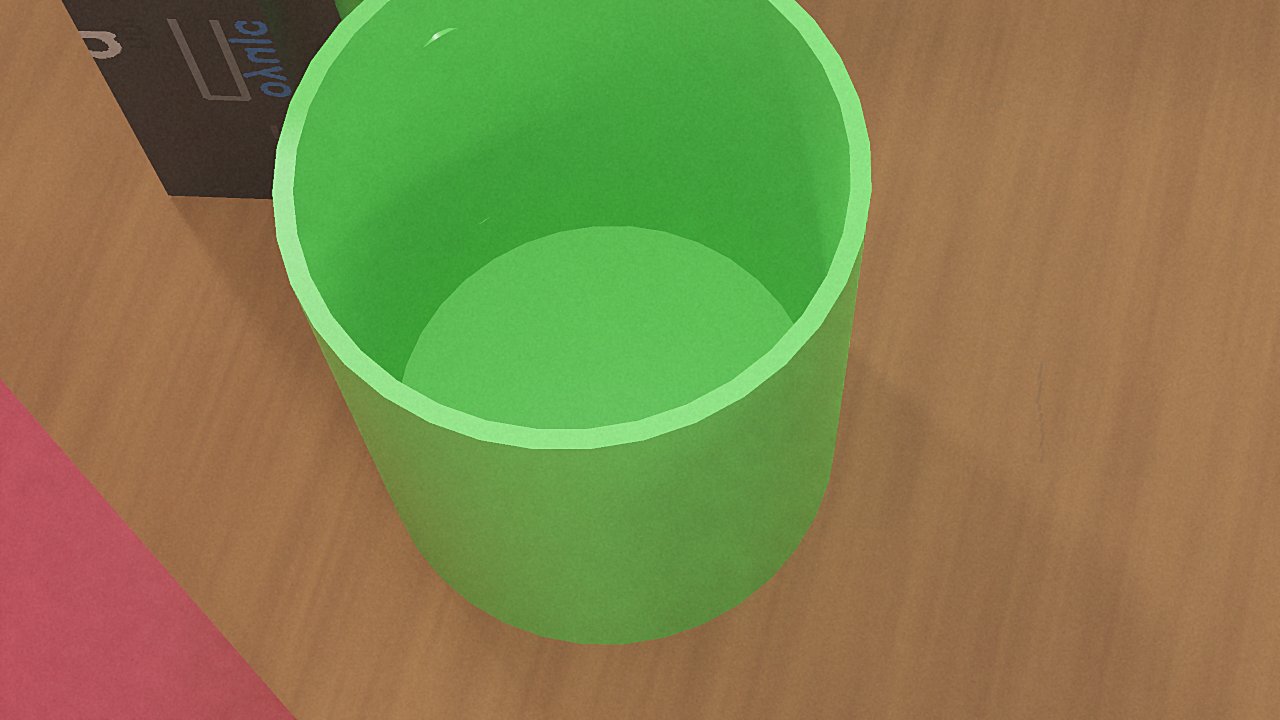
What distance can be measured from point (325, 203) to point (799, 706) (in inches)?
5.02

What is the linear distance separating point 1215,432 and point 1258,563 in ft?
0.087

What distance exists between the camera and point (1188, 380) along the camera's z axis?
1.275ft

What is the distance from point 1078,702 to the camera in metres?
0.365

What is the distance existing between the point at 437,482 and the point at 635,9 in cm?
8.4

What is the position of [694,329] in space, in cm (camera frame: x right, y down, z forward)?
(1.1, -0.6, 39.2)

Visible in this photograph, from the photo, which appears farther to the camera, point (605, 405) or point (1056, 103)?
point (1056, 103)

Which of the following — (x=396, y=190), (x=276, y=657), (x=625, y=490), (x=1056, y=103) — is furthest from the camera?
(x=1056, y=103)

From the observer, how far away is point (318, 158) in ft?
1.016

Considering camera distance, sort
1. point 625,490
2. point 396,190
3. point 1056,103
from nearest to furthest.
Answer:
point 625,490, point 396,190, point 1056,103

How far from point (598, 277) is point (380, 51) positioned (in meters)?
0.094

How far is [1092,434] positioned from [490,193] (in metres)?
0.123

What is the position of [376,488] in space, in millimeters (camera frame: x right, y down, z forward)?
(-50, 25, 386)

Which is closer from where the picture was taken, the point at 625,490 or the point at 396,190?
the point at 625,490

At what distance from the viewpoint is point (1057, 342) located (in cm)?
39.3

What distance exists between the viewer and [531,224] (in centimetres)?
39.5

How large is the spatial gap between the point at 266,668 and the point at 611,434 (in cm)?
12.5

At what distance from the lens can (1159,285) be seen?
1.301 ft

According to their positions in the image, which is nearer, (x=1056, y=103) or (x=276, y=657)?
(x=276, y=657)

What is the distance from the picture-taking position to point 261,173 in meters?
0.401

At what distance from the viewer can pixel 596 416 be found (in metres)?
0.386

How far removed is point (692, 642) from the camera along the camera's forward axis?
372mm

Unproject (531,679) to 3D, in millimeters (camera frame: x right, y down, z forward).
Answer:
(-20, 59, 371)
